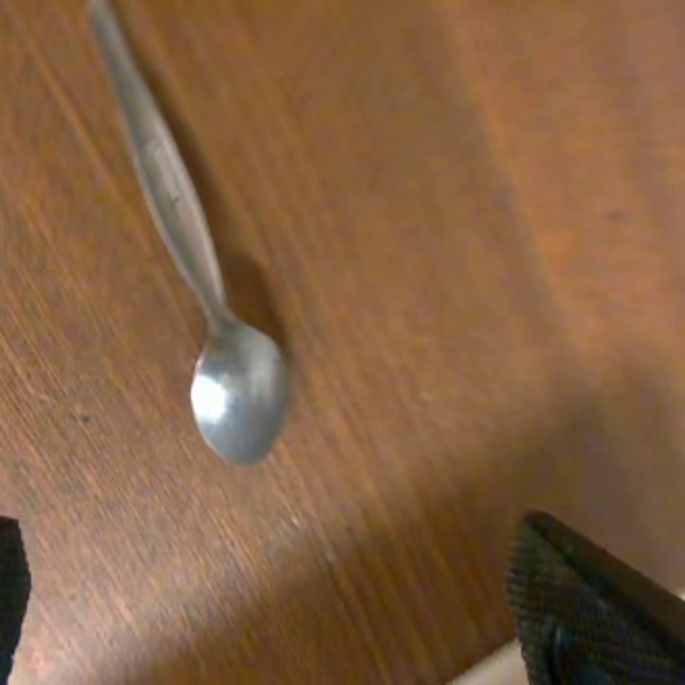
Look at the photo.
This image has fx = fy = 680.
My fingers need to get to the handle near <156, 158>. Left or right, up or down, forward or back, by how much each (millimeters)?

31 to the left / 29 up / 111 forward

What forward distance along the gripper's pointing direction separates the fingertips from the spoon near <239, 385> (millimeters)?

86

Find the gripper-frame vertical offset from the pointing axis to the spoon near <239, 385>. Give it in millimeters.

27 down

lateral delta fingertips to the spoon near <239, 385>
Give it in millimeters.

8 to the left

